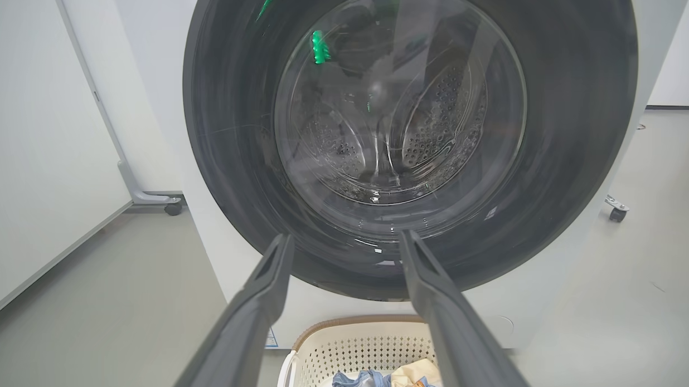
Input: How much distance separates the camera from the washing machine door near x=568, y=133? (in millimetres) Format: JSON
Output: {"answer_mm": 289}
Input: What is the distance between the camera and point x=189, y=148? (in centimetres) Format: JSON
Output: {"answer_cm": 33.6}
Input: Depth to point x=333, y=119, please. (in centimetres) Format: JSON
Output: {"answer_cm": 35.0}
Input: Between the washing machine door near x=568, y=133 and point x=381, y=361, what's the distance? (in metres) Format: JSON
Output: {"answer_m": 0.456}
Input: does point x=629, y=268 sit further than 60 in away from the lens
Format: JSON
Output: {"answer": false}
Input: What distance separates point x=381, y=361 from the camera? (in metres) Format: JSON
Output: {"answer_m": 0.492}
